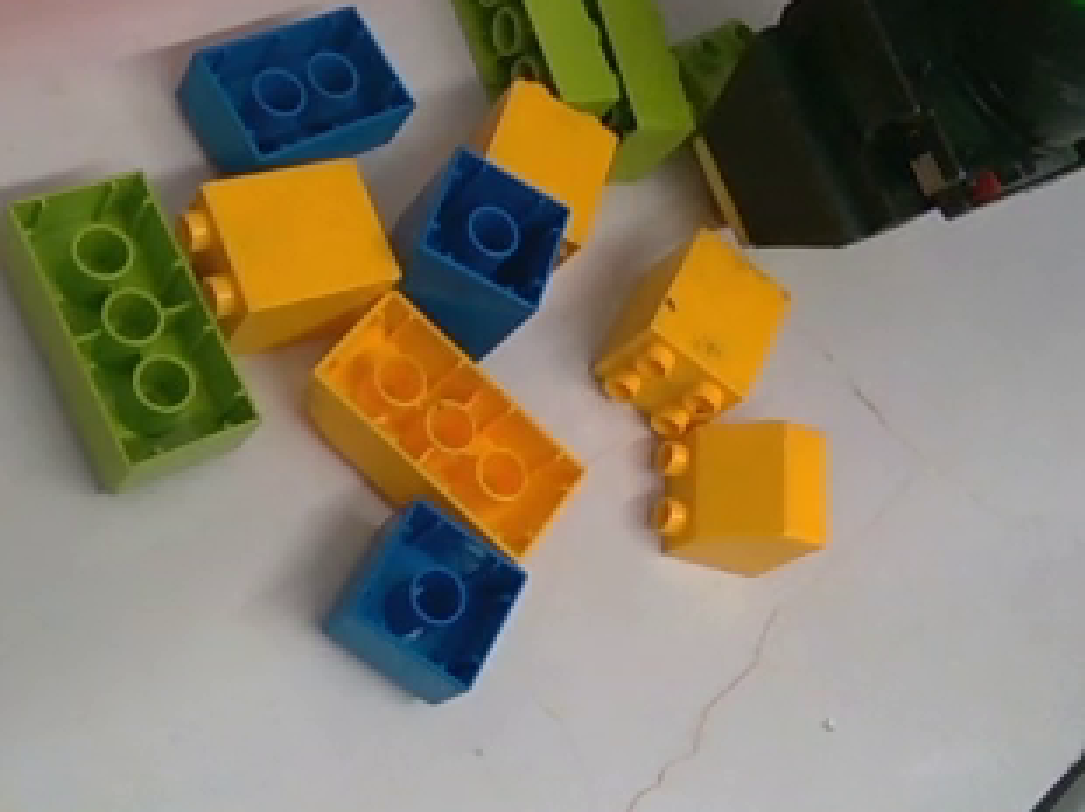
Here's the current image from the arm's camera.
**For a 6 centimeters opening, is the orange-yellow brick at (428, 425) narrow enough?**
Yes.

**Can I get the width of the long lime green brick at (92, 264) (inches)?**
That'd be about 1.3 inches.

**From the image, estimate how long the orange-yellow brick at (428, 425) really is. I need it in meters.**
close to 0.064 meters

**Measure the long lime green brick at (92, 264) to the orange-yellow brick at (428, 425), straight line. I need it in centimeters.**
Around 8.3 centimeters.

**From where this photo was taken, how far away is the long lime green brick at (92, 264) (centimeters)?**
Maybe 30.2 centimeters.

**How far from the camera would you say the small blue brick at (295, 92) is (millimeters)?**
It's about 334 millimeters away.

